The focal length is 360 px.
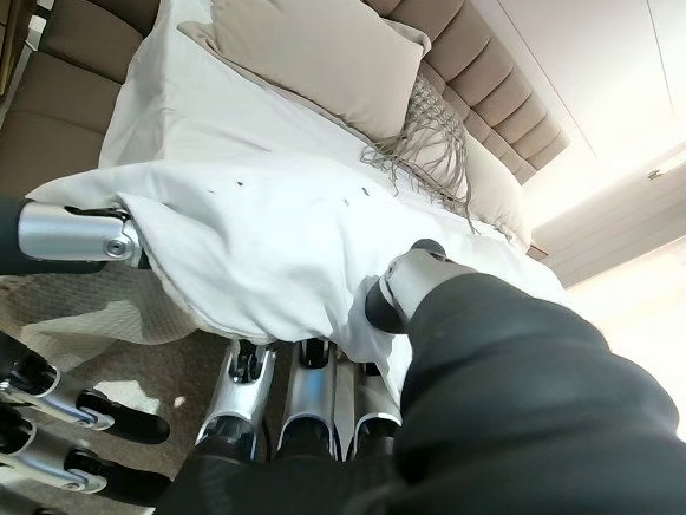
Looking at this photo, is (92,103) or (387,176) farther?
(387,176)

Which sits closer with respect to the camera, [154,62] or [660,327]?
[154,62]

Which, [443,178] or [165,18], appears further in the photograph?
[443,178]

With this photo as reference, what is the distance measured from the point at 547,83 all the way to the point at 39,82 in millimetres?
1854

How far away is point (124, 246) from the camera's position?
4.11 inches

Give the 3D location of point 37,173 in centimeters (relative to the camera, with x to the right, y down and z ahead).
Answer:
(-46.9, -12.9, 55.5)

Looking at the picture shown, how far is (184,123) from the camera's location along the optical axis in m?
0.58

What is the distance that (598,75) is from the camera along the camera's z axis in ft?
5.46

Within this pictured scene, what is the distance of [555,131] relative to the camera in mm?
1743

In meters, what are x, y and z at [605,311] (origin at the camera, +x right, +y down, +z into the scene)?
(1.792, 0.368, 2.478)

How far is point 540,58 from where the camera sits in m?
1.56

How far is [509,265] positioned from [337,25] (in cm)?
76.8

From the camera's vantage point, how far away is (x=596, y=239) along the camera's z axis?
2.46m

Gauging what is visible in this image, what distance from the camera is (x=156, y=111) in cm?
59.1

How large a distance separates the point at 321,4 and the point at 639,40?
4.921ft

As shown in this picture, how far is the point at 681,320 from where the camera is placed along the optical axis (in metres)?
2.13

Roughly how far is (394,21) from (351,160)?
1.741 ft

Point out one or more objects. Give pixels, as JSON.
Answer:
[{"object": "duvet", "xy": [265, 249]}]
